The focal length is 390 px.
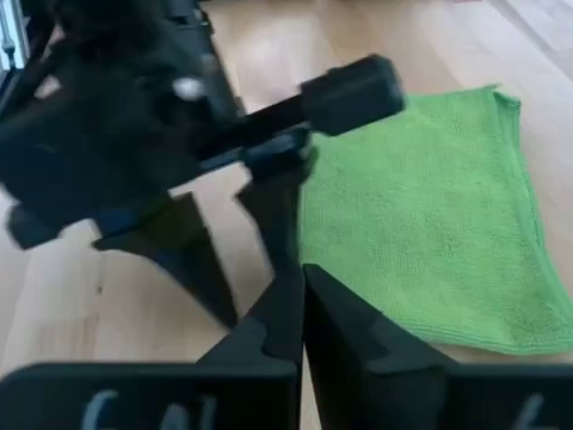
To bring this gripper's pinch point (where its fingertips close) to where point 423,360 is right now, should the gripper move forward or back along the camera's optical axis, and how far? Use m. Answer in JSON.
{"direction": "back", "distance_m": 0.052}

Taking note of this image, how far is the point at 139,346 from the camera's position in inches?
7.78

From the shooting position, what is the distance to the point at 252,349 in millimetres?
59

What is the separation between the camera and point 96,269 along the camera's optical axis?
22.5 cm

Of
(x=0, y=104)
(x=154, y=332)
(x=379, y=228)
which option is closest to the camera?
(x=154, y=332)

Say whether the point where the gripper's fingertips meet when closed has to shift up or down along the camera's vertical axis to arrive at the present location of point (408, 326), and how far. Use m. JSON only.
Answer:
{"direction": "down", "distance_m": 0.039}

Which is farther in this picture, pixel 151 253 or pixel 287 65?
pixel 287 65

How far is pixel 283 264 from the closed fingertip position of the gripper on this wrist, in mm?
67

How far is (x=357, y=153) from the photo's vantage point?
0.283 meters

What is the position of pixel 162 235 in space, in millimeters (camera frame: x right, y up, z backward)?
(-55, -9, -171)

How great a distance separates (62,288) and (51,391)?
0.706ft

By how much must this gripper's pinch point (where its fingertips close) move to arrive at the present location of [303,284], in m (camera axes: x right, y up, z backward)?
(-0.002, 0.003, 0.023)

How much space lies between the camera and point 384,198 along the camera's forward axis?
0.257 metres

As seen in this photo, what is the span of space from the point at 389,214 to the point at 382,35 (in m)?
0.224

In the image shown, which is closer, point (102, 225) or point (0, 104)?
point (102, 225)

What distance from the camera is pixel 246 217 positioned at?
248 millimetres

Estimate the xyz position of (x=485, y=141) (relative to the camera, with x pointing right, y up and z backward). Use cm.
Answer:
(14.6, 5.4, -29.1)

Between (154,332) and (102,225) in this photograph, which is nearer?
(102,225)

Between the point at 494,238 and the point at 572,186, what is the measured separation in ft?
0.256

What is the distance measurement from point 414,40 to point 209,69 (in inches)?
11.67

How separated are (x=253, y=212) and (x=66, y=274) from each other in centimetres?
13.6

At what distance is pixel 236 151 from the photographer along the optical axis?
0.161 metres

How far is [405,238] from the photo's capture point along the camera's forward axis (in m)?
0.238

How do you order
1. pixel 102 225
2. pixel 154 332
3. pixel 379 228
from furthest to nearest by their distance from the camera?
pixel 379 228, pixel 154 332, pixel 102 225

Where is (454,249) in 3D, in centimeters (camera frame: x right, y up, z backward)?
(9.9, -2.0, -23.4)

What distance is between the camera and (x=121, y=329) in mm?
203

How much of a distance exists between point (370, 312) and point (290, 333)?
0.70 inches
